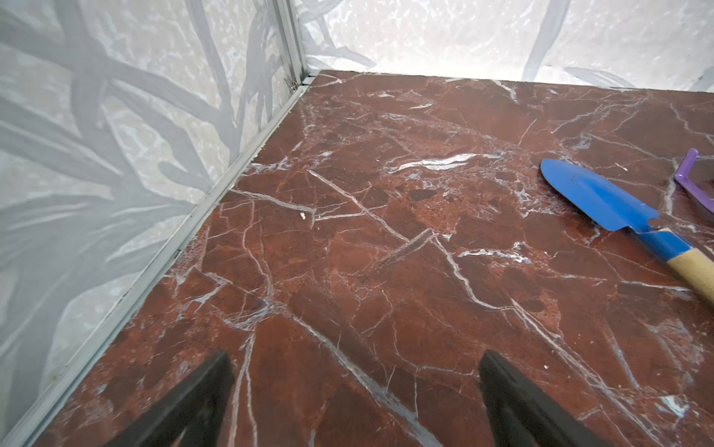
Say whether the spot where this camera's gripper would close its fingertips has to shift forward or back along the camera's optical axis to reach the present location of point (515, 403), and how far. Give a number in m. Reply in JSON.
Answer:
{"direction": "back", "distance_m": 0.021}

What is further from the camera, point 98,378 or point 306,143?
point 306,143

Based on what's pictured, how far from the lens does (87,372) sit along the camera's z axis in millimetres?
183

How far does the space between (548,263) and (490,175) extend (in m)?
0.099

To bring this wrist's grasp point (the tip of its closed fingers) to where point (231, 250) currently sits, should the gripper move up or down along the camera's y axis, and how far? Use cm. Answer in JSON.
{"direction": "up", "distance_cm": 2.6}

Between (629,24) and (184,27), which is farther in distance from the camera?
(629,24)

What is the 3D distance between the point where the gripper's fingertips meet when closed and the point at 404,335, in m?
0.096

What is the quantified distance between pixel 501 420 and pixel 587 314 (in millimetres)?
151

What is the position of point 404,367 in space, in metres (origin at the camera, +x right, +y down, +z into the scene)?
(0.032, 0.091, 0.168)

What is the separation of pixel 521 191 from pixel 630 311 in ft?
0.380

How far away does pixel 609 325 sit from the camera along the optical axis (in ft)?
0.564

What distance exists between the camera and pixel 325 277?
0.211 metres

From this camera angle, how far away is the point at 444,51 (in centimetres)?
39.8

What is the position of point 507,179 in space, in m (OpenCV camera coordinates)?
(0.155, -0.041, 0.256)

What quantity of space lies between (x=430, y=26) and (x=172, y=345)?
483 millimetres

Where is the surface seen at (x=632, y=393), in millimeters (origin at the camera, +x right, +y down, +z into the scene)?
(167, 96, 150)

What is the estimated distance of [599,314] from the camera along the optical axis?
0.579 feet

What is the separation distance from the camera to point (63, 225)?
22.0 centimetres

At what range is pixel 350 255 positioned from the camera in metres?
0.221

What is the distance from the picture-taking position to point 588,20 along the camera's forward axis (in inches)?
12.79

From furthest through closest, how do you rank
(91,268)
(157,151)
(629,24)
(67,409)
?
(629,24), (157,151), (91,268), (67,409)

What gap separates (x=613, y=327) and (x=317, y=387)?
0.206 m

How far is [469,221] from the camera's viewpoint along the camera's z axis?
0.231 m

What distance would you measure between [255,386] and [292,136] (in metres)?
0.264

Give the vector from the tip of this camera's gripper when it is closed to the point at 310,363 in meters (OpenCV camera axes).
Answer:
(-0.031, 0.041, 0.081)

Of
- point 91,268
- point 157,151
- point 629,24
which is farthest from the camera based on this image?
point 629,24
